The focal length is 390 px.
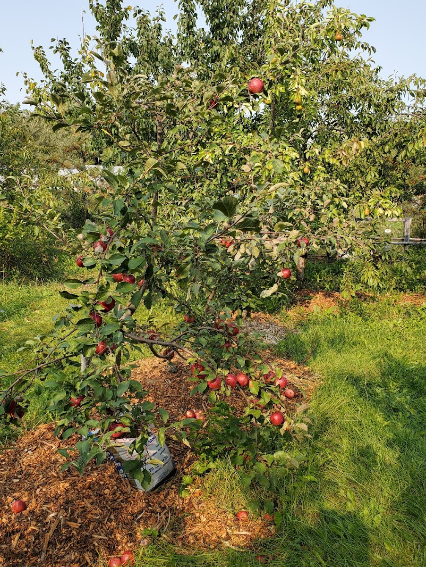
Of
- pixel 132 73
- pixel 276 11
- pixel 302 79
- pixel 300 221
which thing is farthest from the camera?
pixel 132 73

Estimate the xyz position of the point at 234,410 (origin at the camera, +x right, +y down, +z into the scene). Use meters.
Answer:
(0.16, 0.97, 2.89)

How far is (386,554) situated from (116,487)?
1.49 meters

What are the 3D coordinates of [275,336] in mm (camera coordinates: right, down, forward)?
(761, 656, 4722)

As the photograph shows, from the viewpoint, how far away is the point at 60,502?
85.9 inches

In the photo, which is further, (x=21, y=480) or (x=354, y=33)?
(x=354, y=33)

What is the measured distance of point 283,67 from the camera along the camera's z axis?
7.13 feet

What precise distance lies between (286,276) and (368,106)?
4.67m

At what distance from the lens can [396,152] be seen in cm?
564

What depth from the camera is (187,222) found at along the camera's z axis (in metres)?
1.95

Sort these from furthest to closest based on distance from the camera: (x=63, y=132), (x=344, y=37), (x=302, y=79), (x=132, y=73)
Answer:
(x=63, y=132) → (x=132, y=73) → (x=344, y=37) → (x=302, y=79)

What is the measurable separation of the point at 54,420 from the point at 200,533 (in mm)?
1545

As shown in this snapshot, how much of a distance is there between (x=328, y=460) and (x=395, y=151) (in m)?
4.71

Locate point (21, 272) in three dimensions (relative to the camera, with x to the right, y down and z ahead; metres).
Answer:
(-3.94, -0.21, 7.89)

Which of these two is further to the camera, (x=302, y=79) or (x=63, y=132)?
(x=63, y=132)

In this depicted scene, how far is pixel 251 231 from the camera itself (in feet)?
5.42

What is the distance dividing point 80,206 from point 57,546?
10685mm

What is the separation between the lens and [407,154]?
5172 mm

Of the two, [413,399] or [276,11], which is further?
[276,11]

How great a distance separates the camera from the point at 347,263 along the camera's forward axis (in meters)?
5.92

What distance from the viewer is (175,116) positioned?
210 cm

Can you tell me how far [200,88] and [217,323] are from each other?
127 centimetres

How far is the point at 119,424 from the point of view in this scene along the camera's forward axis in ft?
5.54
